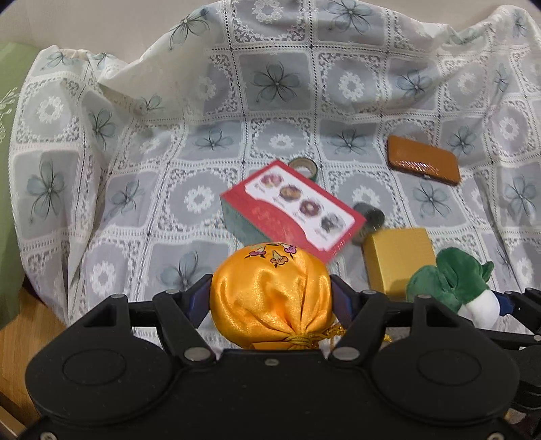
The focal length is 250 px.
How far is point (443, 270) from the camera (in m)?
0.164
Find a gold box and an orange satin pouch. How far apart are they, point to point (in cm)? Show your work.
Gold box: pixel (395, 254), depth: about 27.4 cm
Orange satin pouch: pixel (271, 300), depth: about 12.2 cm
Gap across the image: about 14.6 cm
Depth gap = 27.4 - 12.2 = 15.2 cm
Total distance = sqrt(gap across the image^2 + depth gap^2) = sqrt(14.6^2 + 15.2^2) = 21.1 cm
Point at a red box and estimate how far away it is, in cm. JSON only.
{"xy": [284, 208], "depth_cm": 27.6}
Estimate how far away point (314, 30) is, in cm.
29.6
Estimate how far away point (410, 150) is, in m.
0.407
